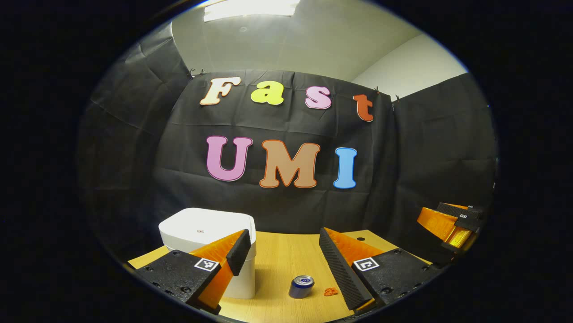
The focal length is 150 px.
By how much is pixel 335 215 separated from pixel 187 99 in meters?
1.40

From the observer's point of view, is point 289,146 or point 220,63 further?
point 220,63

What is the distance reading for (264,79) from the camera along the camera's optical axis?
2.793 feet

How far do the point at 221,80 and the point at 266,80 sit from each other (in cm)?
35.8

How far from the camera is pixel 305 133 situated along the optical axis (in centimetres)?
81.2

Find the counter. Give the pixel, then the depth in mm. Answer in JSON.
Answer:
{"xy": [277, 260], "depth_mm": 448}

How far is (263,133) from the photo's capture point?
0.80 meters

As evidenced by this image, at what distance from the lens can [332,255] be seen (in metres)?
0.09

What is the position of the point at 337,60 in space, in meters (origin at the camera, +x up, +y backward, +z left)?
(1.606, -1.359, -0.711)

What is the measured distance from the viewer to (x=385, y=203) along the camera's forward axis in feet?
2.17

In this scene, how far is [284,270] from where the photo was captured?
1.240ft

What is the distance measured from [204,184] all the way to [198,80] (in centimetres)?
95.5

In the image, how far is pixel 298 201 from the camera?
79.9cm

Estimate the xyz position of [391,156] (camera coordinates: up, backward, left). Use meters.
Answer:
(0.043, -0.684, -0.640)

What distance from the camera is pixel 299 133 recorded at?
81.0cm

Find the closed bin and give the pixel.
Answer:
[207,233]

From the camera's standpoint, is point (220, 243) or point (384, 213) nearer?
point (220, 243)

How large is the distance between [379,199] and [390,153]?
0.32 metres

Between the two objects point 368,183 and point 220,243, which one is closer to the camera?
point 220,243
